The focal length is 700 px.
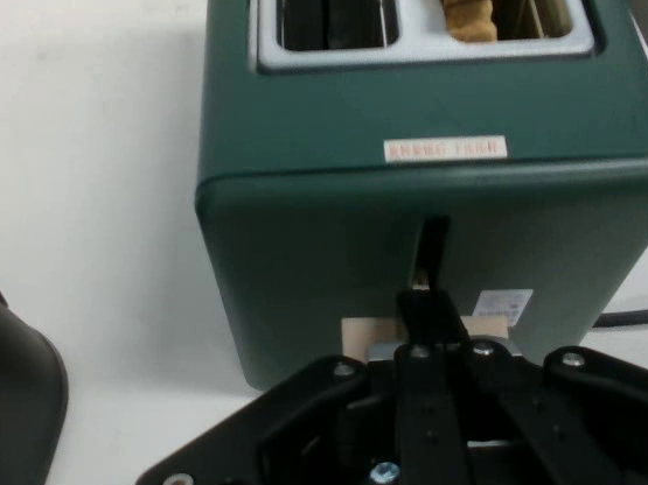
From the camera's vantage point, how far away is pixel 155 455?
0.951 ft

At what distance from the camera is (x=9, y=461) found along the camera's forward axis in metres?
0.263

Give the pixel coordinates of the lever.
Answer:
(360,335)

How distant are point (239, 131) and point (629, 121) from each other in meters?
0.097

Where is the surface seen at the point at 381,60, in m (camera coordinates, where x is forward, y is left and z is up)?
(0.192, -0.015, 0.049)

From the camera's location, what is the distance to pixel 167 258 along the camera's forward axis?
0.339 metres

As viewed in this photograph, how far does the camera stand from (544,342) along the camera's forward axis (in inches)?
9.47

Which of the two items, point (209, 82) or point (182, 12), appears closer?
point (209, 82)

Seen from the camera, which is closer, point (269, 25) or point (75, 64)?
point (269, 25)

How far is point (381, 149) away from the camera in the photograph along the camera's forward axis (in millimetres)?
176

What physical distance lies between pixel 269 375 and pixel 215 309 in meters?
0.067

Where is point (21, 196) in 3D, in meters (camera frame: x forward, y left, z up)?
(0.360, 0.154, 0.024)

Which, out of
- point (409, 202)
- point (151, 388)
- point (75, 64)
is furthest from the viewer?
point (75, 64)

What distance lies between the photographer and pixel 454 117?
0.594 feet

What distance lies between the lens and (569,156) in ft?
0.569

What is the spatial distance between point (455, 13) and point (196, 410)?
19.1cm

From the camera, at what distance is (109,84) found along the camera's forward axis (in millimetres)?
400

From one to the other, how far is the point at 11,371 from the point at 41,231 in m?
0.102
